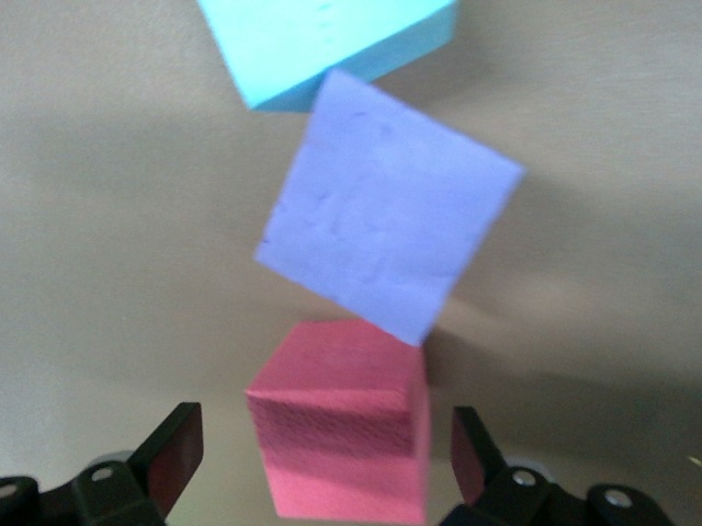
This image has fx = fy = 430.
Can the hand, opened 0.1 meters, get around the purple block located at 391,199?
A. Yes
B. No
A
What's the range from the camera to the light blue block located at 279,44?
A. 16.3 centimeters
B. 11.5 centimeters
B
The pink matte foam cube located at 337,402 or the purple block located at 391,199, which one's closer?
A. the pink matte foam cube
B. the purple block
B
